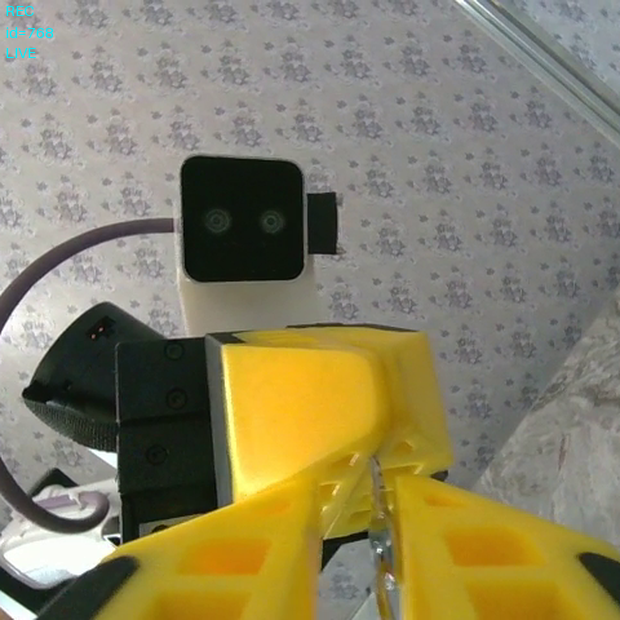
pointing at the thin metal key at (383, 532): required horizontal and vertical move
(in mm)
Right: 4 millimetres, down: 3 millimetres.
